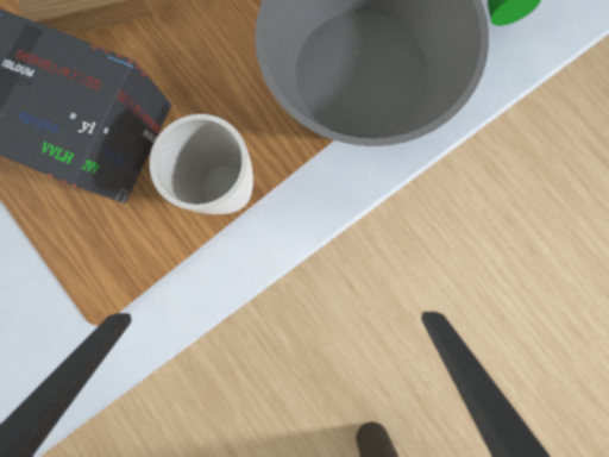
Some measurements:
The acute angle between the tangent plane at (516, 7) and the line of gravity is 0 deg.
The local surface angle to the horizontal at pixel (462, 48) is 66 deg.
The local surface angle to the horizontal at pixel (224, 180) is 0 deg.
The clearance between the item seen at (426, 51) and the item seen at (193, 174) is 3.4 centimeters.
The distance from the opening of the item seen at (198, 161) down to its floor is 5.9 centimeters.
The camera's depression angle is 83 deg.
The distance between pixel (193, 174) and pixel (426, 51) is 19.0 centimeters.
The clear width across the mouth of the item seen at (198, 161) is 4.6 centimeters.
